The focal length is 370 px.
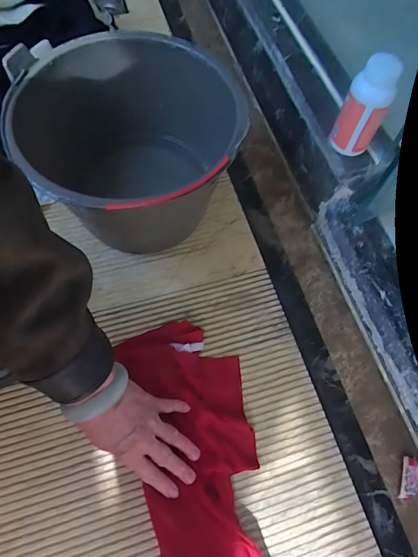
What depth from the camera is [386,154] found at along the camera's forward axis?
0.502 metres

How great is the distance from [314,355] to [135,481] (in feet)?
0.897

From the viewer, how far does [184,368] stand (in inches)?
17.54

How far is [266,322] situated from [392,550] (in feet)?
0.971

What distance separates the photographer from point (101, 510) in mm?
396

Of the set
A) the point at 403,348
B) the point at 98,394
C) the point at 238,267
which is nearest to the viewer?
the point at 98,394

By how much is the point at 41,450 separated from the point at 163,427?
15.2 cm

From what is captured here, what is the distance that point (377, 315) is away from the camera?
1.617 ft

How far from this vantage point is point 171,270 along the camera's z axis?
51.9cm

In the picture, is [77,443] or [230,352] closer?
[77,443]

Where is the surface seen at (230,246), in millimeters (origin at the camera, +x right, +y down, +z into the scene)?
(32, -47, 547)

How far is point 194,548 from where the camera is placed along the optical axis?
37.1cm

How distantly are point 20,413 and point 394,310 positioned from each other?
1.565ft

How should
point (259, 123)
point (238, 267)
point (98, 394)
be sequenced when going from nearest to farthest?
point (98, 394) → point (238, 267) → point (259, 123)

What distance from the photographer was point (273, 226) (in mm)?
599

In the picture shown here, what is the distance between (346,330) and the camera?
53.1cm

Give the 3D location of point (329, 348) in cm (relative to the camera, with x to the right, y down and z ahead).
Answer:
(16.8, 9.8, 51.2)

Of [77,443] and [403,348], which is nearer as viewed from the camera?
[77,443]

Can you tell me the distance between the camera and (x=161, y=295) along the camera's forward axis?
0.502 meters

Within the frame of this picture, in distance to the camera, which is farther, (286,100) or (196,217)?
(286,100)

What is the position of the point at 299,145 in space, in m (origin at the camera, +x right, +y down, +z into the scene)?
(0.148, -0.218, 0.597)

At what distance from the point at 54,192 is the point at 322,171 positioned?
0.376 meters

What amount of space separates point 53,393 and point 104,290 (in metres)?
0.201
